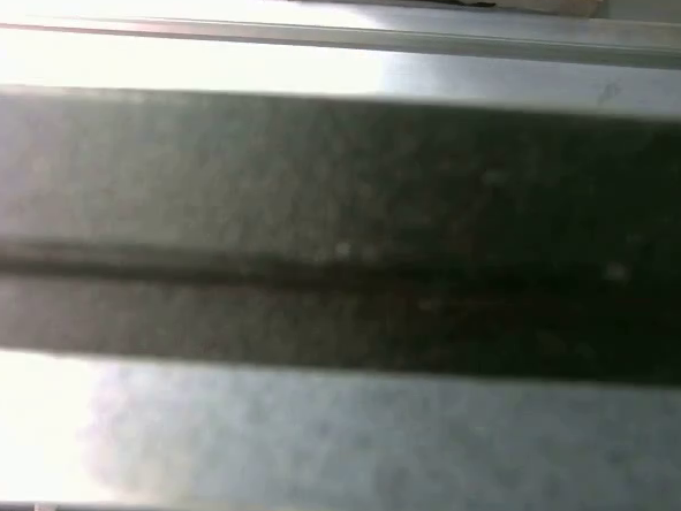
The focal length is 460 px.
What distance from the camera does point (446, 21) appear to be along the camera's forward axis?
208 mm

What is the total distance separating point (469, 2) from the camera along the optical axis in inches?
8.17

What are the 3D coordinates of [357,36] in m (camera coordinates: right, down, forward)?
(0.008, -0.098, 0.206)

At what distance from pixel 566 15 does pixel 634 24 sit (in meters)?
0.031

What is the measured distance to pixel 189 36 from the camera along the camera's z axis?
0.206m

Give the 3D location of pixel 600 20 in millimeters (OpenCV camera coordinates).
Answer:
(118, -107, 209)

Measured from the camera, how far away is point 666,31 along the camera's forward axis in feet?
0.685

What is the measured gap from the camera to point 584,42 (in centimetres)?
20.6

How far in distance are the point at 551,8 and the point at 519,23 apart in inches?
0.58

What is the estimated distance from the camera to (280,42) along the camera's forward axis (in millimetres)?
206

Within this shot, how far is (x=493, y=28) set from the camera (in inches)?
8.16

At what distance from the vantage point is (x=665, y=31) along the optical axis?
0.685 feet

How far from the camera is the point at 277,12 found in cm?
20.7

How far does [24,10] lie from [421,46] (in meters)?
0.179

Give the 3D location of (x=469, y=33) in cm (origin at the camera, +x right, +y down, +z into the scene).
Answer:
(5.8, -10.0, 20.7)
